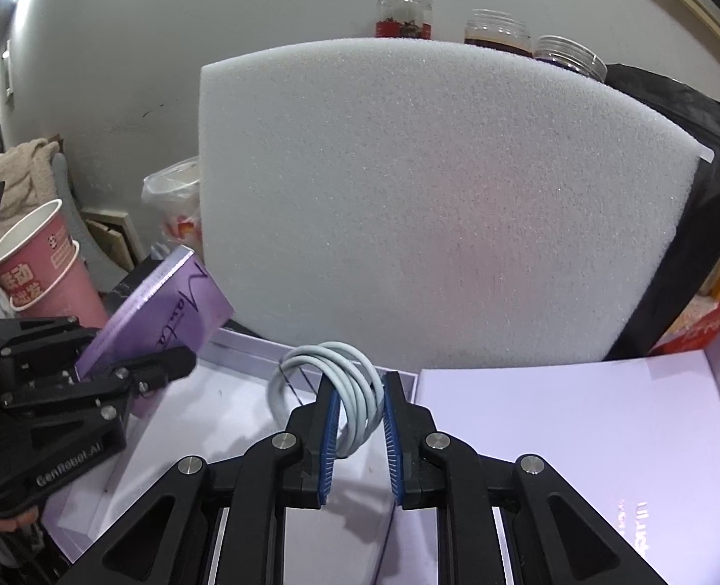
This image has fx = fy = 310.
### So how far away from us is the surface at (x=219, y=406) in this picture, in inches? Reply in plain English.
Its depth is about 8.8 inches.

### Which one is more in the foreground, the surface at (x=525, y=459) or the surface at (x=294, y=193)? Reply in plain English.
The surface at (x=525, y=459), I think.

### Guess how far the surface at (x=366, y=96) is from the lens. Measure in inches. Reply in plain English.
5.4 inches.

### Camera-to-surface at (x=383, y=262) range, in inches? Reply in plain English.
About 7.3 inches.

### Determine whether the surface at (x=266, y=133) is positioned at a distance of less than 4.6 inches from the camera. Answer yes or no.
no

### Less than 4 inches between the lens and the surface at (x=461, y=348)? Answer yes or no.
no

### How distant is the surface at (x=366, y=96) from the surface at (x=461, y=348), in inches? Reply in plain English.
I get 6.2 inches.

